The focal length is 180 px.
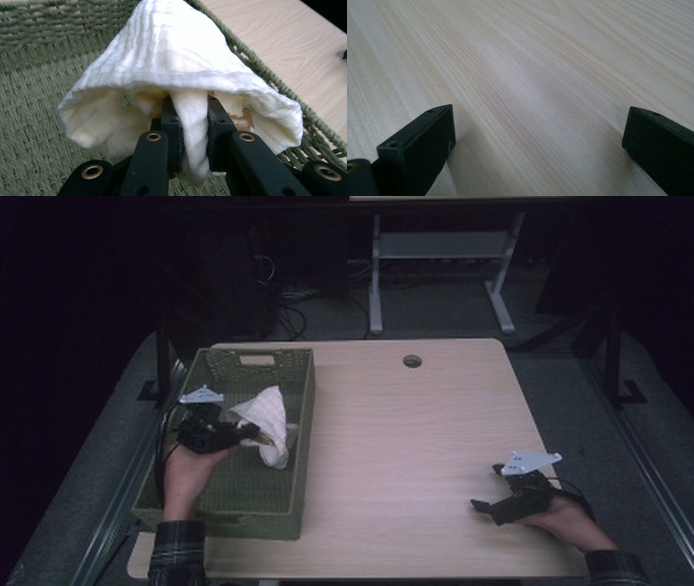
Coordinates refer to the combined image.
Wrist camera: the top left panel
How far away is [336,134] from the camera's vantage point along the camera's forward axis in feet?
0.411

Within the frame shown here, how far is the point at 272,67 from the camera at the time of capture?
33.7 centimetres

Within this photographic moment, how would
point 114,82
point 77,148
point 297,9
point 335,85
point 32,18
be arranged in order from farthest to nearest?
point 297,9 > point 335,85 > point 32,18 > point 77,148 > point 114,82

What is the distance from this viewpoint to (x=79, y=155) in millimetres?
194

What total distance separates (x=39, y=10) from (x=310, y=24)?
575mm

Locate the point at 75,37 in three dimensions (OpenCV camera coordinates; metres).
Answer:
(-0.150, -0.093, 0.271)

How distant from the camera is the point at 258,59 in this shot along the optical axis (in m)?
0.151

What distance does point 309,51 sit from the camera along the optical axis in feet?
1.285

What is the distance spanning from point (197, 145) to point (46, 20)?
261 mm

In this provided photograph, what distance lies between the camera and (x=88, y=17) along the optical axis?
257 millimetres

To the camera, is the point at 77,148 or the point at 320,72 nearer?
the point at 77,148

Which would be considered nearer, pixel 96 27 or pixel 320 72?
pixel 96 27

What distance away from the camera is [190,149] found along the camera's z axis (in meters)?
0.081

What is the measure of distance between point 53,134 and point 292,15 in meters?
0.577

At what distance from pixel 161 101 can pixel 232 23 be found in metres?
0.353

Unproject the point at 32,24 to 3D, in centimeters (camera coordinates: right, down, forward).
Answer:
(-18.0, -9.4, 22.5)

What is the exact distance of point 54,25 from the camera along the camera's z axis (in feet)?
0.787
